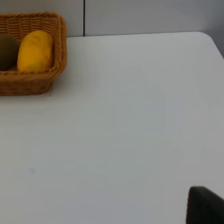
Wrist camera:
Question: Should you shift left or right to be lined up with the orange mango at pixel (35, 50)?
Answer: left

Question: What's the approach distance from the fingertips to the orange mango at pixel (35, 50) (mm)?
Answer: roughly 426 millimetres

